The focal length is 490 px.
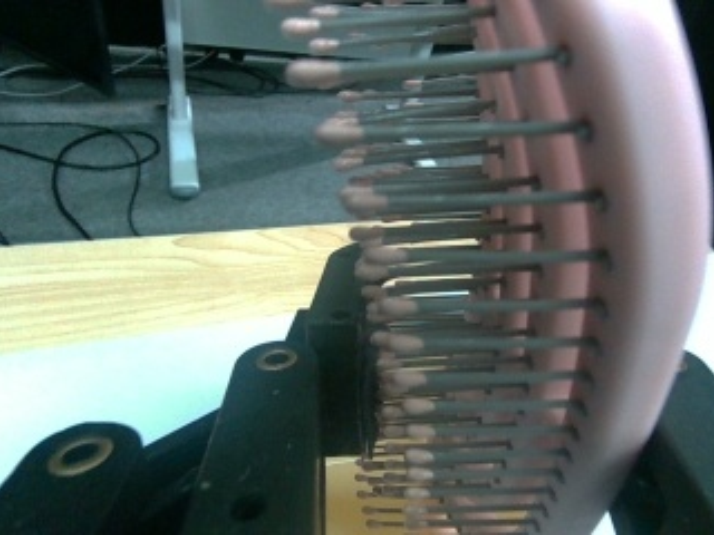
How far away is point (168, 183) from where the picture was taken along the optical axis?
1.331 meters

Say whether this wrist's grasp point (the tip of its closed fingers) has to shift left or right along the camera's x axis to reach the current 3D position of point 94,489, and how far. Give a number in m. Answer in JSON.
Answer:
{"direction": "left", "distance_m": 0.048}

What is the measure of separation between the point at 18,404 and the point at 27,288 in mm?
91

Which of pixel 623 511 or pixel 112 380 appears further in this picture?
pixel 112 380

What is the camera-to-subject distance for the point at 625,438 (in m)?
0.059

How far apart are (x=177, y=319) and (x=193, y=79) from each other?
170.1 cm

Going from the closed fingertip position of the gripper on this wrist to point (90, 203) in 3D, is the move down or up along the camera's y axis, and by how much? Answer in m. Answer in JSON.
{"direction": "up", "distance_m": 0.162}

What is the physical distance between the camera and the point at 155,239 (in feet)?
1.081

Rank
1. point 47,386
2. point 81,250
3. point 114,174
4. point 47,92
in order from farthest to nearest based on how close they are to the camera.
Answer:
point 47,92, point 114,174, point 81,250, point 47,386

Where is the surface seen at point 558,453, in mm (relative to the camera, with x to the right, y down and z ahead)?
(28, 26, 65)

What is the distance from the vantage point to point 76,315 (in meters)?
0.278

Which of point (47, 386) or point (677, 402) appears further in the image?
point (47, 386)

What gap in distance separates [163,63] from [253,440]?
1.936 metres

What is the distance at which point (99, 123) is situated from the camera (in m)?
1.467

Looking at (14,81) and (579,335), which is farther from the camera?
(14,81)

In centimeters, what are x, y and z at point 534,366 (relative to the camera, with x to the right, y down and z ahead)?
(2.3, 1.3, 6.2)

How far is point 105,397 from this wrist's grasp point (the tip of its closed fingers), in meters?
0.180

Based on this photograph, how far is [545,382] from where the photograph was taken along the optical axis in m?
0.061

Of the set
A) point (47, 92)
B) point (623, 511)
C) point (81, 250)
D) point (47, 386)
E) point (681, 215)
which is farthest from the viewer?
point (47, 92)

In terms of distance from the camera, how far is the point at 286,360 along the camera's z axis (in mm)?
76

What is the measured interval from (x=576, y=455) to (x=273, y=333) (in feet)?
0.705

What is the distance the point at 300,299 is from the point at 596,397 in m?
0.261

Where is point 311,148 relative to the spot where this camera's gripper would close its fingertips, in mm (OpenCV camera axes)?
(-164, -393, 1474)

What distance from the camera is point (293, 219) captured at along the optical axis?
1320mm

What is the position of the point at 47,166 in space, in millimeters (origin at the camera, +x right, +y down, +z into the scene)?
(-785, -259, 1298)

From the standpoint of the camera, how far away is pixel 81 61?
136.0cm

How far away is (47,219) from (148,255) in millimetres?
1033
